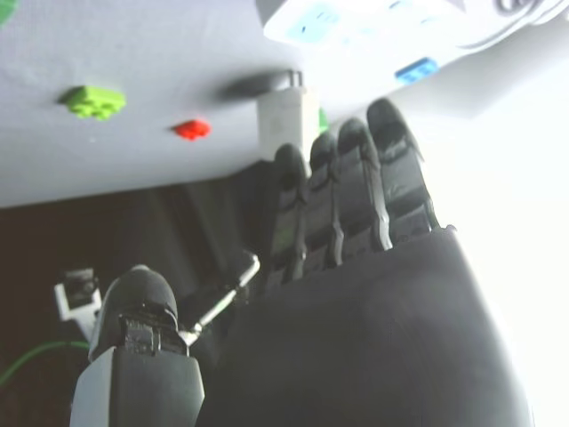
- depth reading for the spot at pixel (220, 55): 25 centimeters.
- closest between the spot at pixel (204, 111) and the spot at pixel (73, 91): The spot at pixel (73, 91).
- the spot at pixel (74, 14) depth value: 16 centimeters.
